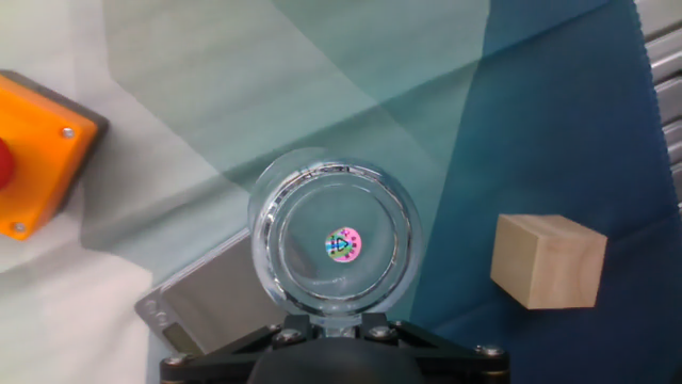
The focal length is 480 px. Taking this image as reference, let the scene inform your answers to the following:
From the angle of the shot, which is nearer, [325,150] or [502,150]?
[325,150]

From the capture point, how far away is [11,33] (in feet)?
1.040

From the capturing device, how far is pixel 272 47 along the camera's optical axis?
351mm

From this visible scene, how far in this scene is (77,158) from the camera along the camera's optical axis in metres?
0.303

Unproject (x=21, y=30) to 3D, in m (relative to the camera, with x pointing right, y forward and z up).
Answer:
(-0.212, 0.318, 0.104)

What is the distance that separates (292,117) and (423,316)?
207 mm

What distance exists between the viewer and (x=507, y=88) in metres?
0.393

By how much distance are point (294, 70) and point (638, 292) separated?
384mm

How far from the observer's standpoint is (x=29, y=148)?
278 mm

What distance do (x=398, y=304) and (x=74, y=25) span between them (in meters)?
0.323

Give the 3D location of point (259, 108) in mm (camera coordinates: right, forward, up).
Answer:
(-63, 358, 59)

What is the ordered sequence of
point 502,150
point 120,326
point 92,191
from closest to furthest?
point 92,191 → point 120,326 → point 502,150

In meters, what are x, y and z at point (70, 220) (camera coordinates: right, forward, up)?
(-0.197, 0.349, -0.023)

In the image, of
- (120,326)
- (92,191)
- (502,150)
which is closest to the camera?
(92,191)

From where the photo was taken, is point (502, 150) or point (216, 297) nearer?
point (216, 297)

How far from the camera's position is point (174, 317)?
1.204ft

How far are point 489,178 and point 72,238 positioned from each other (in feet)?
1.075

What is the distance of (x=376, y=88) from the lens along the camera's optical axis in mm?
372

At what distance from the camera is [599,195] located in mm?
432

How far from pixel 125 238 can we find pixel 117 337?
0.262 ft

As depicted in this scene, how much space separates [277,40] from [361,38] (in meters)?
0.063

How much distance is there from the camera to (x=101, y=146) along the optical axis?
0.342m
